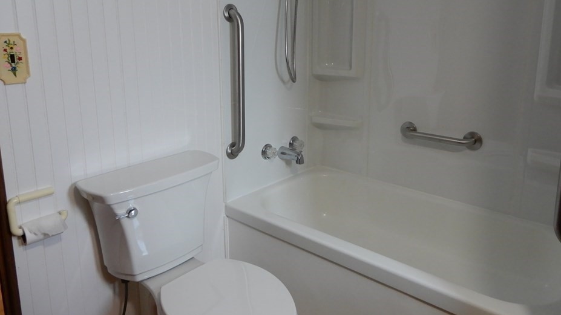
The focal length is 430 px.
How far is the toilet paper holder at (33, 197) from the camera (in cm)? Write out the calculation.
Opposite edges: (10, 231), (66, 210)
Physical size ≈ 18.6 cm
Size in pixels = √((66 − 10)² + (231 − 210)²) = 60 px
Distance = focal length × physical size / size in pixels = 430 × 18.6 / 60 = 133.3 cm
